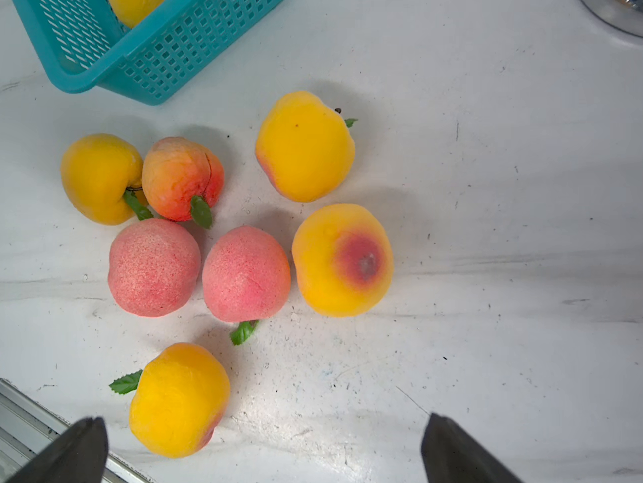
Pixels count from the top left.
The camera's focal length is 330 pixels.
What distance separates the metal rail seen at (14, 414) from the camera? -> roughly 0.309 meters
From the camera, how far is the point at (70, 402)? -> roughly 0.303 meters
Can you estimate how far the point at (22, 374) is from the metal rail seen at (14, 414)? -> roughly 0.041 meters
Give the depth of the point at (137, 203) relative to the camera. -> roughly 0.281 meters
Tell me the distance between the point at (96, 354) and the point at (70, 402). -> roughly 0.054 meters
